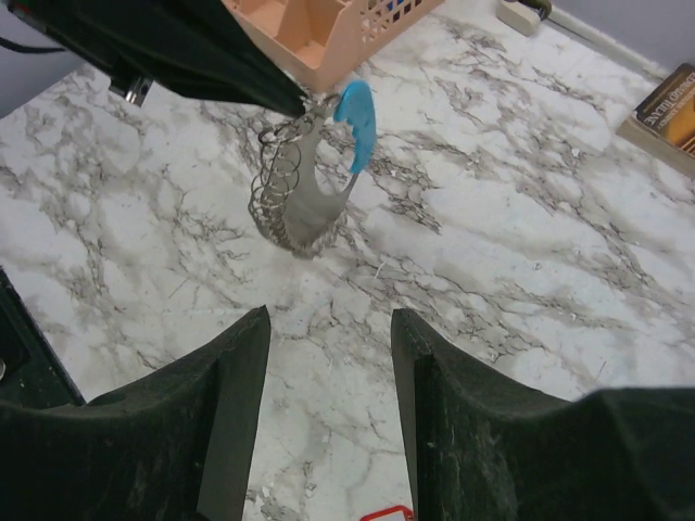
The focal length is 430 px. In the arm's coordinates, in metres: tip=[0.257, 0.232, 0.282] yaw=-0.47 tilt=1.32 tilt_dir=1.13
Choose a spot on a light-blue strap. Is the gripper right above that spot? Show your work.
Light-blue strap: at (355, 92)
Going straight down, the gripper lands at: (367, 406)
Gap right in the picture ≈ 0.009 m (measured in the arm's xy plane; from this camera angle, the point appears left of the landing spot)
Gap up in the picture ≈ 0.153 m
Picture right, in the arm's axes = (cos(yaw), sin(yaw)) = (cos(-0.47), sin(-0.47)) = (0.892, -0.453)
Picture up, in the arm's axes = (-sin(yaw), cos(yaw)) = (0.453, 0.892)
Move = gap right × picture right + gap up × picture up = 0.009 × (0.892, -0.453) + 0.153 × (0.453, 0.892) = (0.077, 0.132) m
Target = tip + move = (0.257, 0.232) + (0.077, 0.132) = (0.334, 0.364) m
Distance to move = √(0.077² + 0.132²) = 0.153 m
Lined up (within 0.02 m)? 0.153 ≥ 0.02, so no
